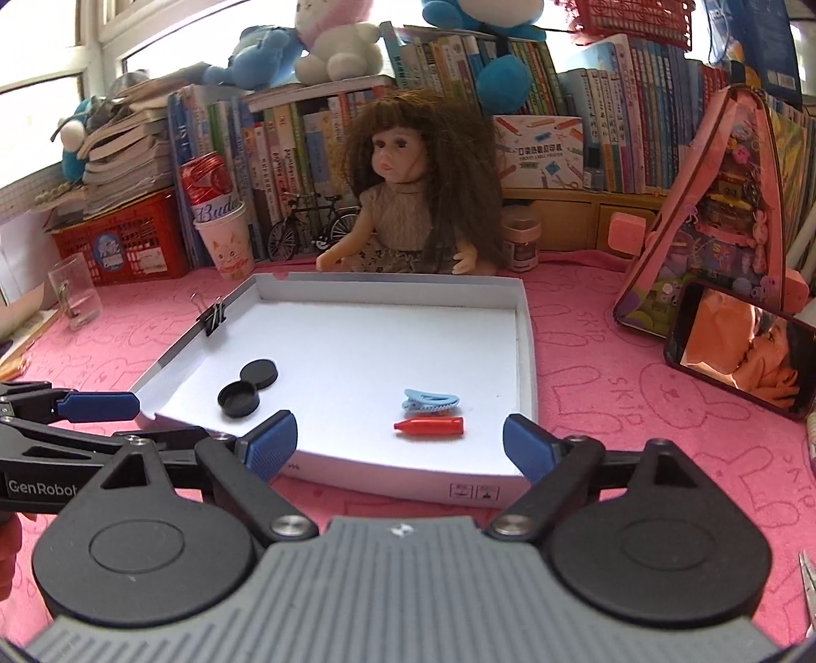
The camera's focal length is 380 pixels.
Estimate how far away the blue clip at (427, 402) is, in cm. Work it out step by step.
Actual span: about 3.4 cm
Endpoints: (407, 400), (455, 406)
Span in the image = sqrt((455 - 407)^2 + (406 - 400)^2) = 48 px
Depth = focal length * actual span / span in the image = 380 * 3.4 / 48 = 26.9 cm
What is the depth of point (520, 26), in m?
0.414
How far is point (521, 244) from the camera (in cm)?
42.9
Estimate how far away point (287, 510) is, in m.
0.060
